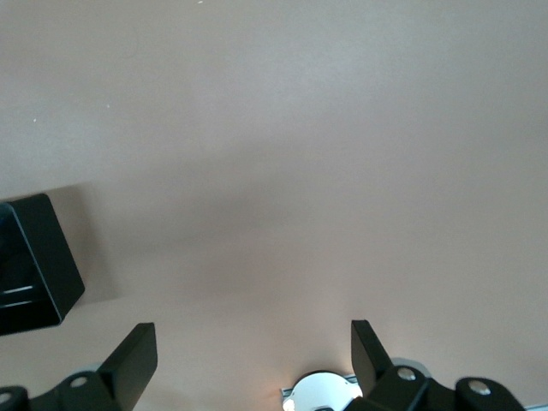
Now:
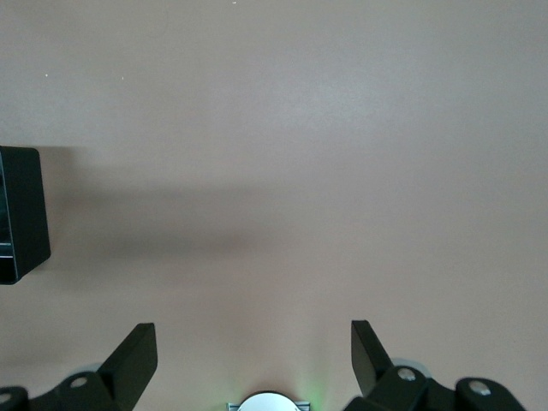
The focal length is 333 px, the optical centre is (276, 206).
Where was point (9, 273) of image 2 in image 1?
[53, 316]
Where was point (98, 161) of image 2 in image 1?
[106, 191]
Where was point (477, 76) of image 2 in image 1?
[468, 18]
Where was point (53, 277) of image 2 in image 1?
[93, 308]
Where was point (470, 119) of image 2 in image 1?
[468, 66]
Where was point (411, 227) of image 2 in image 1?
[426, 189]
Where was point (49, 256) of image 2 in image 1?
[84, 290]
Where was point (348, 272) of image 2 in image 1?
[371, 246]
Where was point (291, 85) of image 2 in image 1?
[276, 73]
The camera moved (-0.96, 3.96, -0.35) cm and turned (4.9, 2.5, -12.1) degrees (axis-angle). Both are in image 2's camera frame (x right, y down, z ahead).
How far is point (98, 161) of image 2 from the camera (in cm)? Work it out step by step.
Same point in image 1: (106, 191)
Lens distortion: small
Corrected for the turn = (106, 191) rotated by (-4.9, -2.5, 12.1) degrees = (92, 182)
Disparity in y = 182 − 161 = 21 px
Pixels from centre = 182 − 206 = -24 px
Depth = (focal length × move down − pixels from centre × move ahead) ÷ disparity = (333 × 3.96 − (-24) × (-0.35)) ÷ 21 = (1318.68 − 8.4) ÷ 21 = 1310.28 ÷ 21 = 62.4 cm
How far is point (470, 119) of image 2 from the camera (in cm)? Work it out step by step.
Same point in image 1: (468, 66)
Lens distortion: small
Corrected for the turn = (468, 66) rotated by (-4.9, -2.5, 12.1) degrees = (465, 140)
Disparity in y = 140 − 119 = 21 px
Pixels from centre = 140 − 206 = -66 px
Depth = (focal length × move down − pixels from centre × move ahead) ÷ disparity = (333 × 3.96 − (-66) × (-0.35)) ÷ 21 = (1318.68 − 23.1) ÷ 21 = 1295.58 ÷ 21 = 61.7 cm
